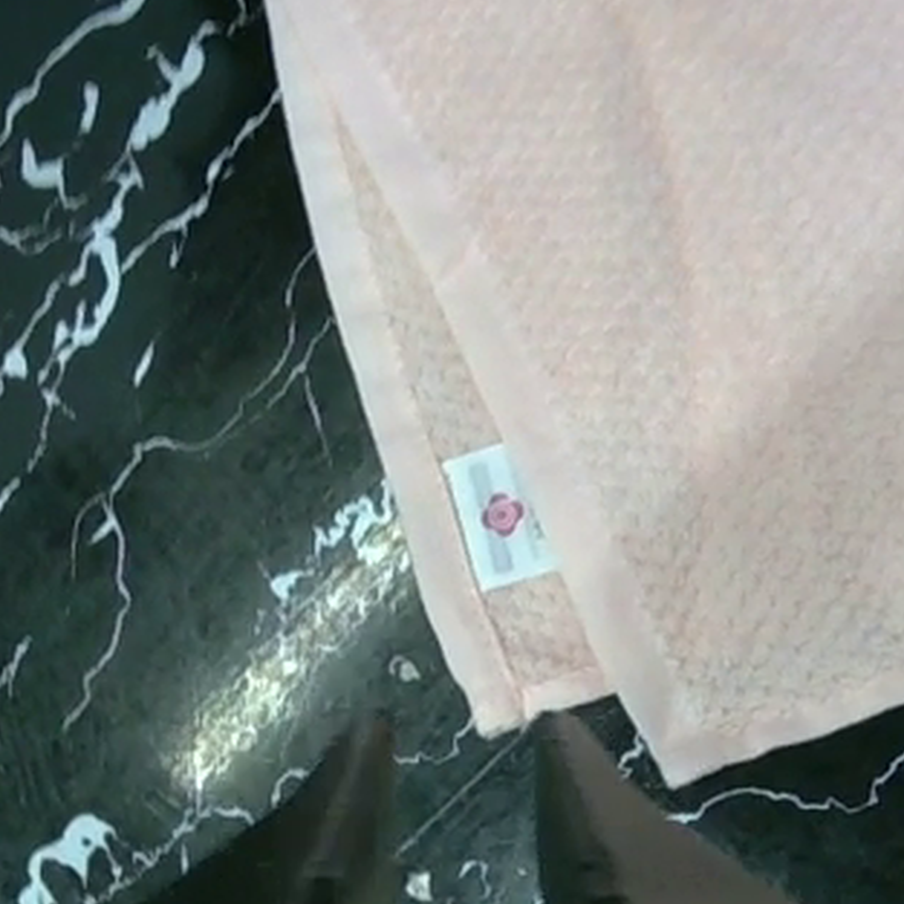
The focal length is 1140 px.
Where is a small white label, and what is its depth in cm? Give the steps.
Location: (495, 506)
Edge pixels: (475, 451), (519, 583)
Apparent span = sqrt((519 - 475)^2 + (583 - 451)^2) = 139 px
Actual span: about 3.1 cm
Distance from the camera = focal length * actual span / apparent span = 1140 * 3.1 / 139 = 25.4 cm
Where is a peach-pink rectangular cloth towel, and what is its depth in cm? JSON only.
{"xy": [891, 261], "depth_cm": 22.4}
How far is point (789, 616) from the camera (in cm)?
23.0
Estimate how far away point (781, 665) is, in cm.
23.1
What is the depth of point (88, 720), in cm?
28.4
